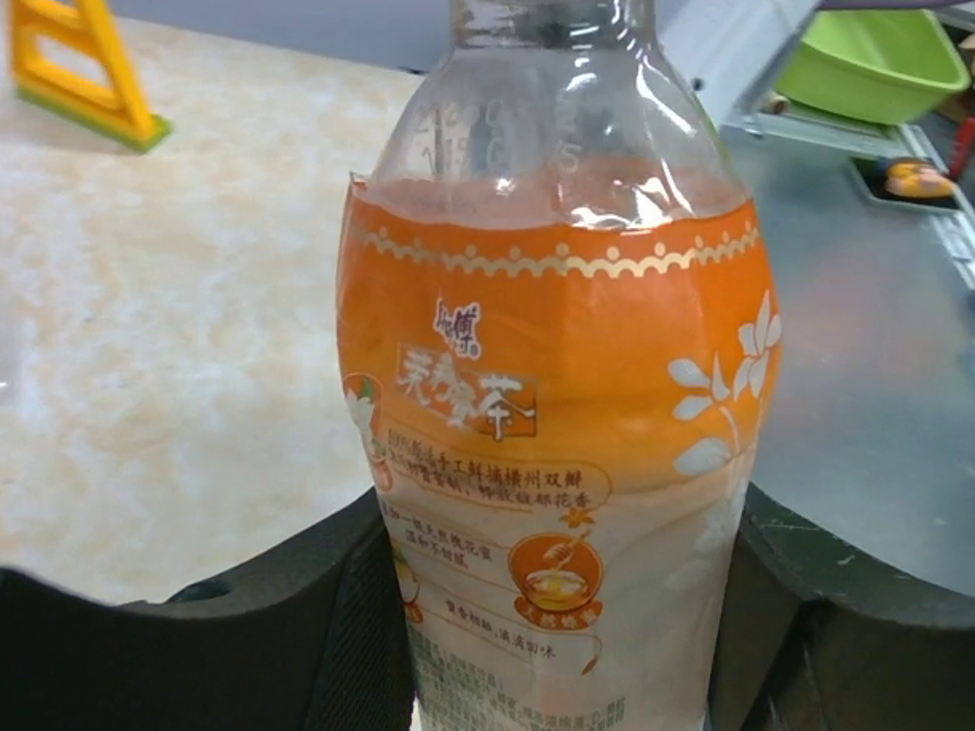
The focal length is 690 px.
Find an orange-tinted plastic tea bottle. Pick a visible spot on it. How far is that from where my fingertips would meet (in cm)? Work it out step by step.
Where the fingertips would meet: pixel (564, 461), depth ≈ 14.9 cm
Orange-tinted plastic tea bottle: pixel (560, 307), depth ≈ 7.6 cm
Forward = object depth - fingertip depth = 7.6 - 14.9 = -7.3 cm
Right of the fingertips ≈ 0.0 cm
Down from the fingertips ≈ -2.6 cm
Distance = √(forward² + right² + down²) = √((-7.3)² + 0.0² + (-2.6)²) = 7.7 cm
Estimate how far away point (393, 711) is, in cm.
9.9
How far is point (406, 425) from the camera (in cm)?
8.7
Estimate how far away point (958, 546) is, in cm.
53.7
